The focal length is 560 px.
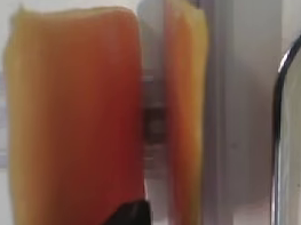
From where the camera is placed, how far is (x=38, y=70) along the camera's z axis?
0.100 meters

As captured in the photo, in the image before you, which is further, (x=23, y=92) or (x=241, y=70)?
(x=241, y=70)

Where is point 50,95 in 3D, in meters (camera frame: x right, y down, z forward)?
(-0.018, -0.003, 0.104)

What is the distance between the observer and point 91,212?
125 mm

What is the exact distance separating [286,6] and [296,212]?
73mm

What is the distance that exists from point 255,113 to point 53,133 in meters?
0.098

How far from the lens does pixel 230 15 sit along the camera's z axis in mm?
180

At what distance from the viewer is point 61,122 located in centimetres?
10.8

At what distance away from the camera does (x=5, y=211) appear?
8.52 inches

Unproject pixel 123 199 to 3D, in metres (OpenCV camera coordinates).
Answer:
(-0.007, 0.023, 0.152)

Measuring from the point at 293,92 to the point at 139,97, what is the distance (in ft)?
0.168

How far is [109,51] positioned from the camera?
0.465ft

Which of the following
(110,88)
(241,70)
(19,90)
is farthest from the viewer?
(241,70)

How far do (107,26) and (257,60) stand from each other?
0.208 ft

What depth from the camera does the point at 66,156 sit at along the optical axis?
0.368 ft

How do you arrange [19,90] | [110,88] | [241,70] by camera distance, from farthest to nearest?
[241,70] → [110,88] → [19,90]

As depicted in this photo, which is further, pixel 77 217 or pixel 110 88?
pixel 110 88

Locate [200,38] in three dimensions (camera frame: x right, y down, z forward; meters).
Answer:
(0.009, -0.013, 0.096)

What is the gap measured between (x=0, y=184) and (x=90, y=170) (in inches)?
3.86

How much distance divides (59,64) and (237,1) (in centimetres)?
8.8

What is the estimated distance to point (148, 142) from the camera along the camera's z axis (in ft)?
0.630

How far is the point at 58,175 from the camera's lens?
10.9cm

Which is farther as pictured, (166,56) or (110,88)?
(166,56)
